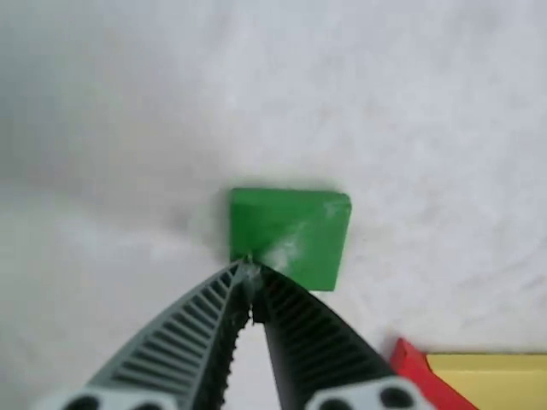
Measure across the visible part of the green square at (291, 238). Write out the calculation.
Physical size ≈ 3.7 cm
Endpoints: (229, 236), (344, 241)
Size in pixels = √((344 − 229)² + (241 − 236)²) = 115 px
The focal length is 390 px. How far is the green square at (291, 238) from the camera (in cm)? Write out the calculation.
Depth = focal length × physical size ÷ size in pixels = 390 × 3.7 ÷ 115 = 12.5 cm
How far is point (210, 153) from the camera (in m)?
0.112
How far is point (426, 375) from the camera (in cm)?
15.6
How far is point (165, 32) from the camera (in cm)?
9.4
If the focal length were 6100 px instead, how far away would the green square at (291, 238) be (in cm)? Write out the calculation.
Depth = focal length × physical size ÷ size in pixels = 6100 × 3.7 ÷ 115 = 196.3 cm
